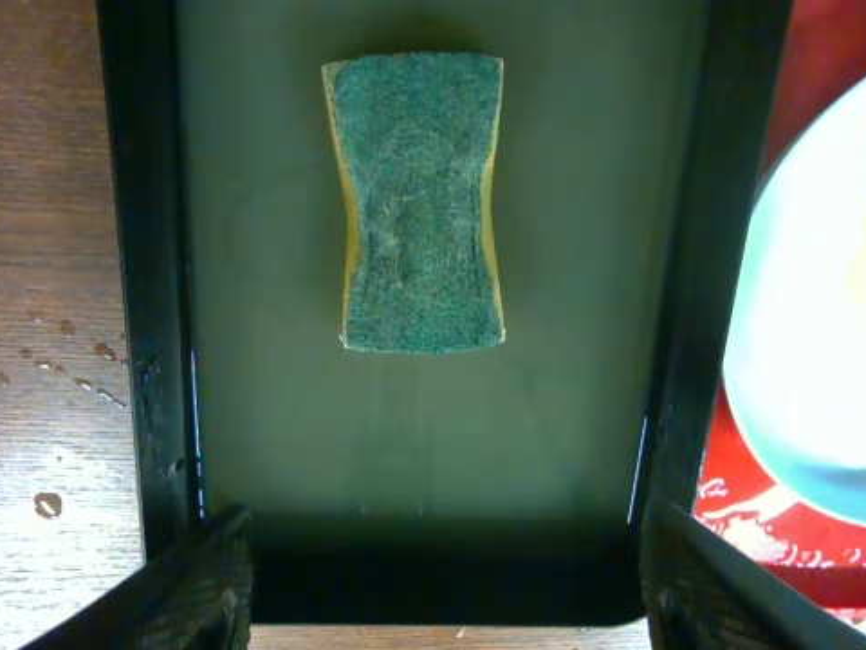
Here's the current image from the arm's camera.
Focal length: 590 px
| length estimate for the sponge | 3.6 inches |
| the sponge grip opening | 1.8 inches |
